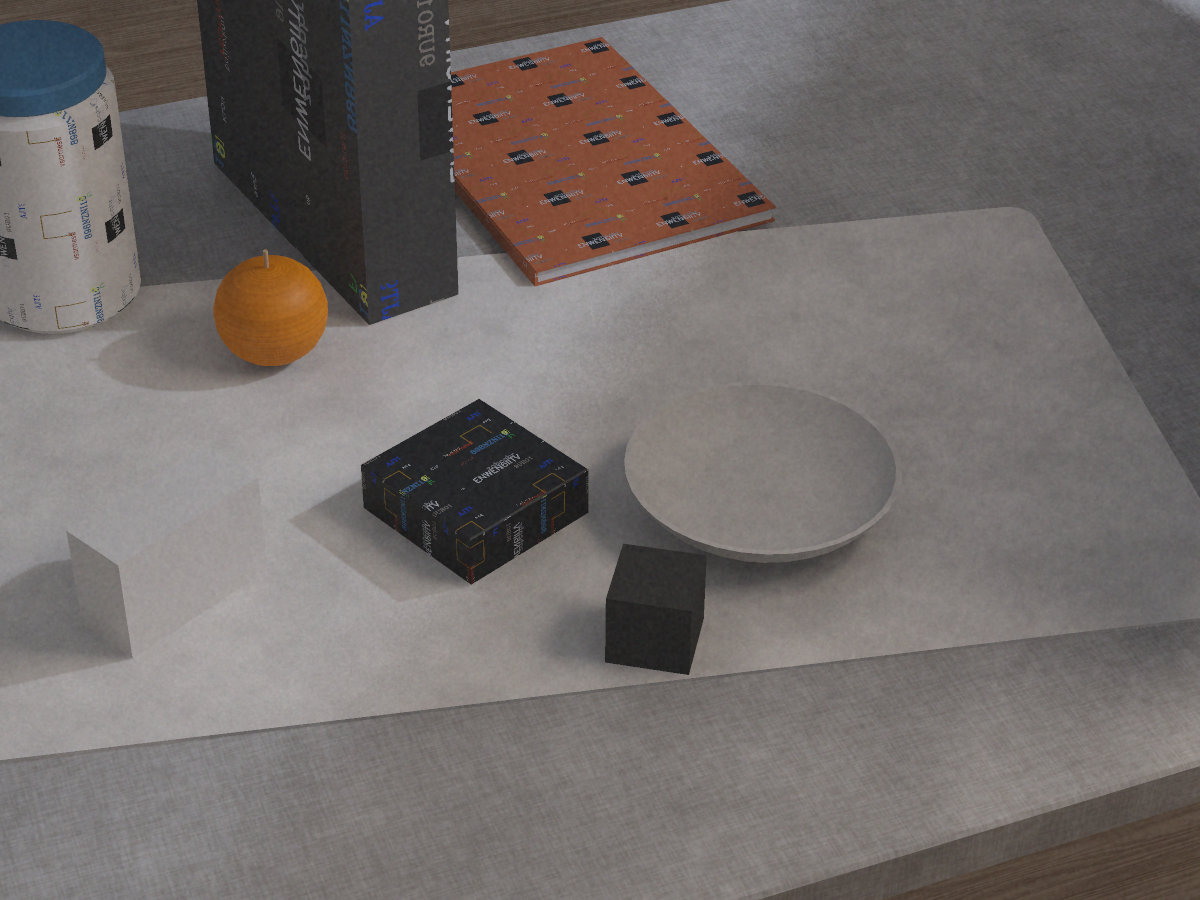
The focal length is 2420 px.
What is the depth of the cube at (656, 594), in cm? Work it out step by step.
Real size ≈ 5.5 cm
Opposite edges: (646, 668), (663, 549)
Size in the image = √((663 - 646)² + (668 - 549)²) = 120 px
Depth = focal length × real size / size in the image = 2420 × 5.5 / 120 = 110.9 cm
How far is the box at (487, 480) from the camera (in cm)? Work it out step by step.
Real size ≈ 8.4 cm
Opposite edges: (401, 533), (547, 444)
Size in the image = √((547 - 401)² + (533 - 444)²) = 171 px
Depth = focal length × real size / size in the image = 2420 × 8.4 / 171 = 118.9 cm
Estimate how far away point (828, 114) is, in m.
1.497
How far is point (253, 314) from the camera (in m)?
1.246
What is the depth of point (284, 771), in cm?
105.2
